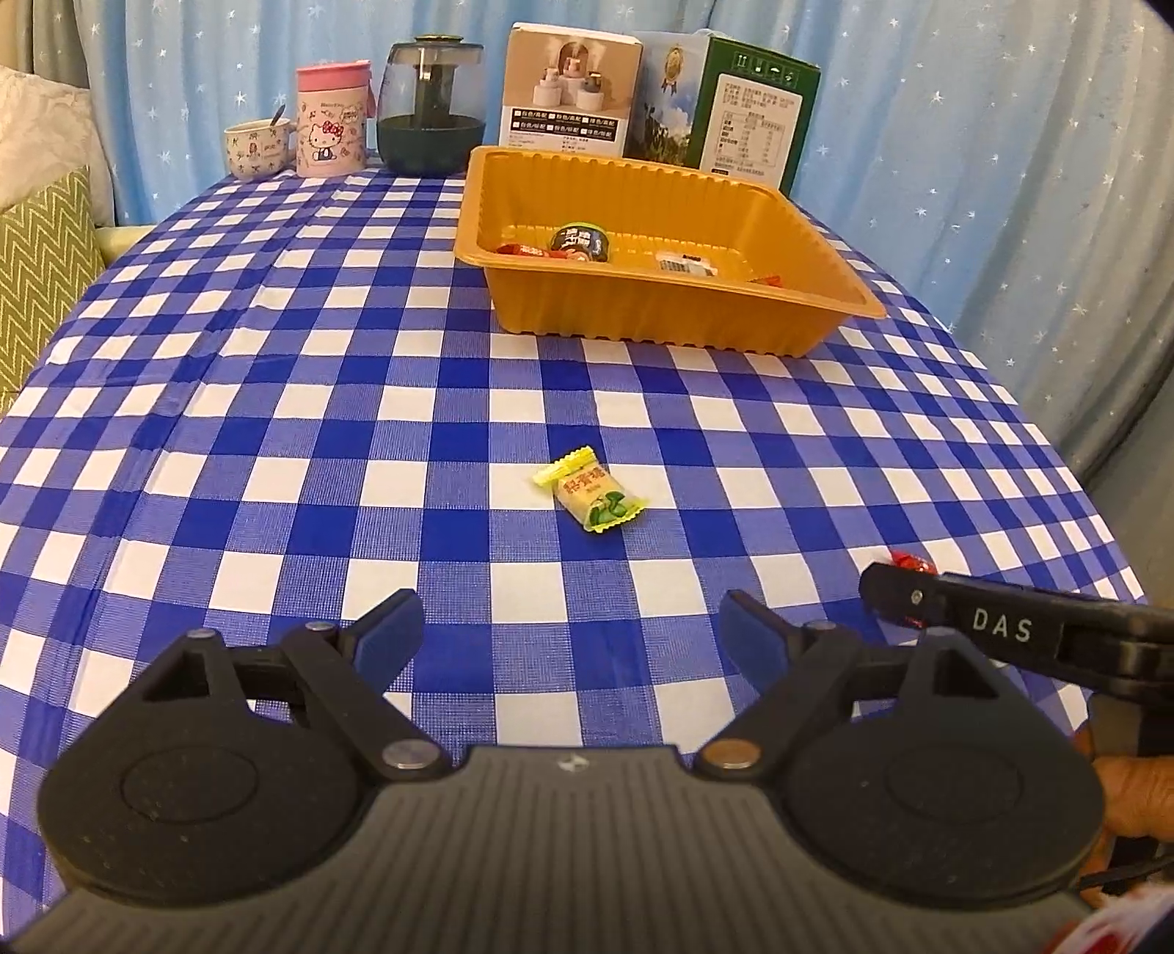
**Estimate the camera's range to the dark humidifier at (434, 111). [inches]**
20 inches or so.

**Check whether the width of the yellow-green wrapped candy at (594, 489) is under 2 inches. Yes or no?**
Yes

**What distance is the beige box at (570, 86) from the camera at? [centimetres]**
The depth is 46 centimetres.

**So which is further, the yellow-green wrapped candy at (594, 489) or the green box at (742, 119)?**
It's the green box.

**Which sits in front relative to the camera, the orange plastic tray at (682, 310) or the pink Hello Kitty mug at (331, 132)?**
The orange plastic tray sits closer.

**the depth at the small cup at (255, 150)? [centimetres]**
I'd say 49 centimetres.

